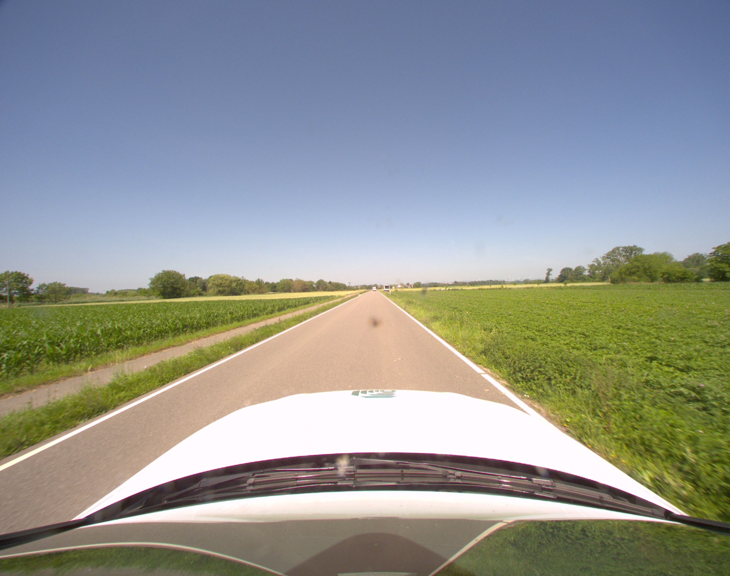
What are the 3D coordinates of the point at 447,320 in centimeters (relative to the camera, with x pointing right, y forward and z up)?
(304, 1076, -132)

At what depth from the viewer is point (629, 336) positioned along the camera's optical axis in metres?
8.19

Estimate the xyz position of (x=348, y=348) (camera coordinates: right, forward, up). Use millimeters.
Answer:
(-553, 6871, -1555)

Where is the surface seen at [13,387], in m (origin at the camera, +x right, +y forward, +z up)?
(-7.76, 5.95, -2.18)

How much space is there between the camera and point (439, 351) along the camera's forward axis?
650 cm

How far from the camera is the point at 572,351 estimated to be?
20.5 feet

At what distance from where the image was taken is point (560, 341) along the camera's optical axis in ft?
24.5

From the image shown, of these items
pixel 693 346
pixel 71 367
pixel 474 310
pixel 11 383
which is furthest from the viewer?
pixel 474 310

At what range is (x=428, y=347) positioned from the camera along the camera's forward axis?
22.8 feet

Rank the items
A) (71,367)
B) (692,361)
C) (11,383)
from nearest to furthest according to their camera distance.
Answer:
1. (692,361)
2. (11,383)
3. (71,367)

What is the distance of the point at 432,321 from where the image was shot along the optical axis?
1128cm

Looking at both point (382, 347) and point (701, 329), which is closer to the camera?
point (382, 347)

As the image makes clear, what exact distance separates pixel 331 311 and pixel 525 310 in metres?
12.9

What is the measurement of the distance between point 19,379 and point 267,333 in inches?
226

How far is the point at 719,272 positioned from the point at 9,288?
603 ft

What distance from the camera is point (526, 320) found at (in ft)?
39.4

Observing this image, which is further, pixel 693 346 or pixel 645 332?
pixel 645 332

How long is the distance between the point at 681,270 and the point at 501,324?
356 feet

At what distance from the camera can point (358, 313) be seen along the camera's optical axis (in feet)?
56.0

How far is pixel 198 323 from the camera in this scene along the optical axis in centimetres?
1408

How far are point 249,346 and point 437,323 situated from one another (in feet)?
21.9

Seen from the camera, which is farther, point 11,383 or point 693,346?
point 693,346

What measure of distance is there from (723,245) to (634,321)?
97412 millimetres
